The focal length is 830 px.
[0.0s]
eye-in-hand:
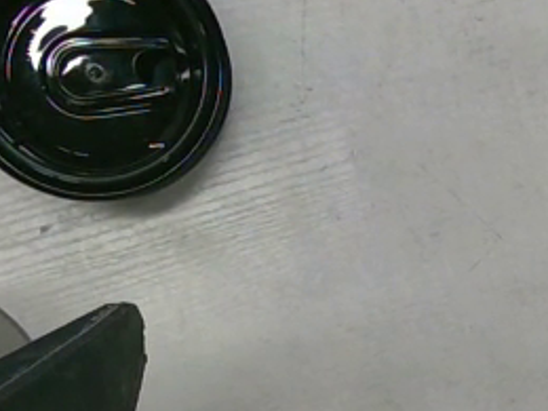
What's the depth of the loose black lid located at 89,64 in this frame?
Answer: 29.8 centimeters or so.
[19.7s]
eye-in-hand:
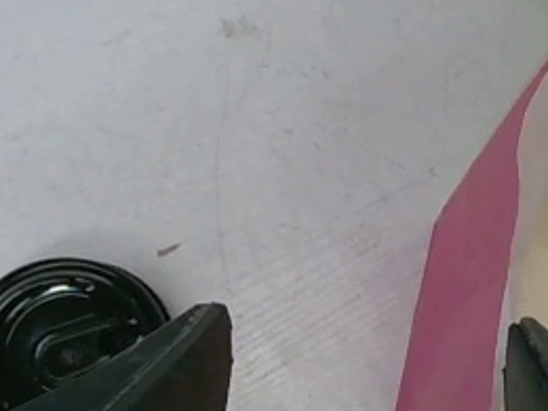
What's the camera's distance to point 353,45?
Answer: Roughly 46.7 centimeters.
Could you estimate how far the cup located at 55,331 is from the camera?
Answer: Close to 39.9 centimeters.
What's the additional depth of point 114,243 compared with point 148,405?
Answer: Point 114,243 is 34.1 centimeters farther back.
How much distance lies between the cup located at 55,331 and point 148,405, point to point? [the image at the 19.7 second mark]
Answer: Looks like 30.7 centimeters.
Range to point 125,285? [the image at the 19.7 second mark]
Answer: I'd estimate 40.2 centimeters.
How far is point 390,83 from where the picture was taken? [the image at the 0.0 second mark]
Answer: 34.1 centimeters.
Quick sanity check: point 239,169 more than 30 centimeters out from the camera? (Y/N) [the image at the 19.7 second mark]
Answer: Y
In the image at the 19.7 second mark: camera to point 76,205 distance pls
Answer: It's roughly 45.2 centimeters from the lens.
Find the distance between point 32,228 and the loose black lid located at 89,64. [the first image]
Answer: approx 7.2 centimeters
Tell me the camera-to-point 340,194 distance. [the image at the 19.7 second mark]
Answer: The camera is 44.6 centimeters from point 340,194.
